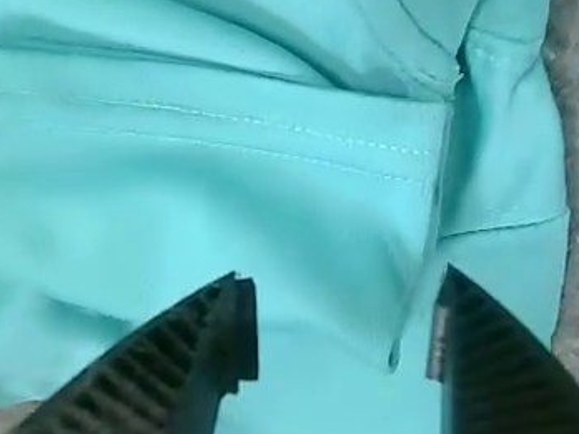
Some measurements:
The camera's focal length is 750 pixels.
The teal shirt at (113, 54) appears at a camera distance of 165 mm.
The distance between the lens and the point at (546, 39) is 171 mm.
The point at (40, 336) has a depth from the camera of 197 mm.
